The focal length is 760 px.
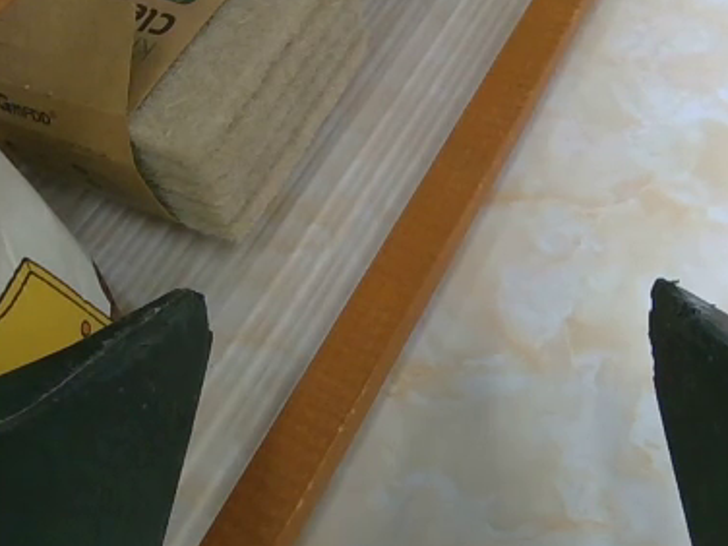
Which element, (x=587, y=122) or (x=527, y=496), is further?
(x=587, y=122)

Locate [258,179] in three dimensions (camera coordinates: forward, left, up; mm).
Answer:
(245, 34, 31)

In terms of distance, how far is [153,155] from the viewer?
8.61 inches

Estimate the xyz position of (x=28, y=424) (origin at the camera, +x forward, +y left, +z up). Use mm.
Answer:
(88, 37, -17)

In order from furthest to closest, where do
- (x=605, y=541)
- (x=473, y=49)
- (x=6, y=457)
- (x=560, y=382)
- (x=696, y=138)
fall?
1. (x=473, y=49)
2. (x=696, y=138)
3. (x=560, y=382)
4. (x=605, y=541)
5. (x=6, y=457)

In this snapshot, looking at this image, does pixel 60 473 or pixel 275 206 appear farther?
pixel 275 206

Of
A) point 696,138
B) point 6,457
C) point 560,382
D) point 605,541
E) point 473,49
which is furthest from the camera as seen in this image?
point 473,49

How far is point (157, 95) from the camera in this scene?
0.712 feet

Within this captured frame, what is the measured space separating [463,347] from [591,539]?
0.066 meters

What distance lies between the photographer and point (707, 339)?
113 mm

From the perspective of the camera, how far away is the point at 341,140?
0.286 meters

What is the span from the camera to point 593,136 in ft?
0.890

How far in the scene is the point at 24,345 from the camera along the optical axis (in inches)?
7.18

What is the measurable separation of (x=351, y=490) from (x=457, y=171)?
10.6 centimetres

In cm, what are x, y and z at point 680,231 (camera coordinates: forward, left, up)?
(24.7, -10.6, 1.4)

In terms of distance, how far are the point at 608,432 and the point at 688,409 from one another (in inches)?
3.99

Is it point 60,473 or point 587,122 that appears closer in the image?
point 60,473

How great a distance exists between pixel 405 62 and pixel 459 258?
3.68 inches

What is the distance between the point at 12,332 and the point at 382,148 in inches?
5.80

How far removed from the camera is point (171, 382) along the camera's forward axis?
13.3cm

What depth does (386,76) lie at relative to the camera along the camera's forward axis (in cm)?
29.9

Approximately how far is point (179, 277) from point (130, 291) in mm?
17

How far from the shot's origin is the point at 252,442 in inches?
9.22
